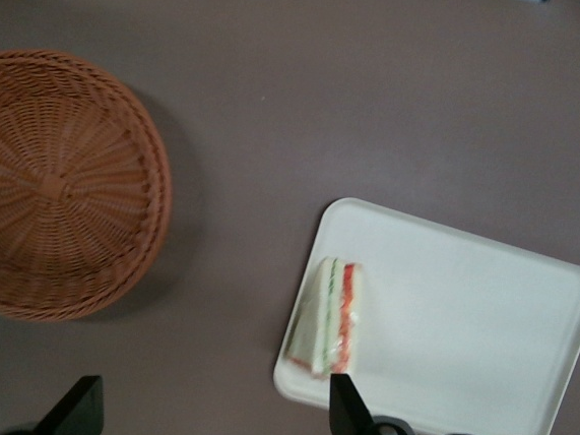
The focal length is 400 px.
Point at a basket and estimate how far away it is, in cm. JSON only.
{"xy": [59, 178], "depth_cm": 46.6}
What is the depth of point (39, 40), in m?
0.47
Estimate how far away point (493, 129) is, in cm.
49.0
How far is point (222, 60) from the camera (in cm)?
47.5
